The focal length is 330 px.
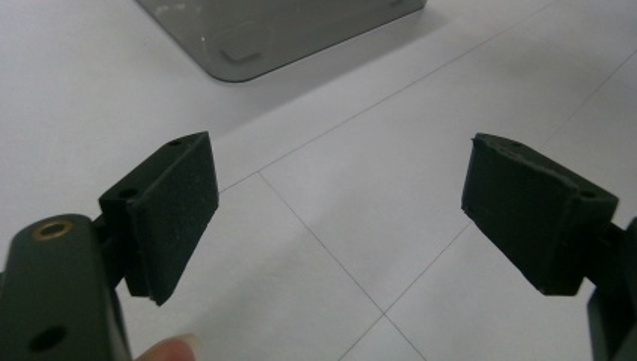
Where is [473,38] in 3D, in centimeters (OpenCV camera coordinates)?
(13.8, -12.7, 28.8)

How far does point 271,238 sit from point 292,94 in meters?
0.102

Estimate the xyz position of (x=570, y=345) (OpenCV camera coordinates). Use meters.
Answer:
(0.114, 0.074, 0.146)

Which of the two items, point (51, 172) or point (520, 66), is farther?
point (520, 66)

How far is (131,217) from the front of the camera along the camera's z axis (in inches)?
2.79

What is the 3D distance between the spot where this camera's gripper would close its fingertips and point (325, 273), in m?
0.061

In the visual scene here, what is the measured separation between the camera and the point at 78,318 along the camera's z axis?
0.163 feet

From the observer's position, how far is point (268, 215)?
160 mm

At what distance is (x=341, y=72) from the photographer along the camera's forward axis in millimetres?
232

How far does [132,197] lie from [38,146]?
13.6cm

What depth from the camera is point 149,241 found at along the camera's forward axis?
0.243 feet

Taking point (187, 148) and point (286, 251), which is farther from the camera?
point (286, 251)

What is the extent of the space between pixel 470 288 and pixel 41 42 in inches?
11.31

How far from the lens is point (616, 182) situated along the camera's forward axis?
0.693ft

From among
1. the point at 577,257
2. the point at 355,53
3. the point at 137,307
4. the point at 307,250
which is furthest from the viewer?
the point at 355,53

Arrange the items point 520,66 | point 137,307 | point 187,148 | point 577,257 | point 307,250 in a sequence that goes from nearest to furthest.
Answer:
1. point 577,257
2. point 187,148
3. point 137,307
4. point 307,250
5. point 520,66

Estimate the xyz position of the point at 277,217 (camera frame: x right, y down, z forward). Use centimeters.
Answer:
(-2.0, 1.8, 16.0)

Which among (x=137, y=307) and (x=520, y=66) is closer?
(x=137, y=307)

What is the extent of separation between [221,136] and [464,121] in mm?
161

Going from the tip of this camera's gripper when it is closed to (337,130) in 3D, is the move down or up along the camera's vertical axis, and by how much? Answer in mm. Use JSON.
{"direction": "up", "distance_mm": 26}

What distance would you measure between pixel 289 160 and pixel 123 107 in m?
0.099

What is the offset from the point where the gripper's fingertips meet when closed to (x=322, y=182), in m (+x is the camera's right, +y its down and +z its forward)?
(-0.003, 0.006, 0.068)

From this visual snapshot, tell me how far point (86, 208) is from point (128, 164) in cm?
2.8

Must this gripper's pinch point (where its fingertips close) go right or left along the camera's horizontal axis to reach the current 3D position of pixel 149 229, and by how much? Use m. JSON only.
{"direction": "left", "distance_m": 0.043}

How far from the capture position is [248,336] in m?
0.128

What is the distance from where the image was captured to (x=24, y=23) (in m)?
0.212

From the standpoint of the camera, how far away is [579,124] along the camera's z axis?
0.242 meters
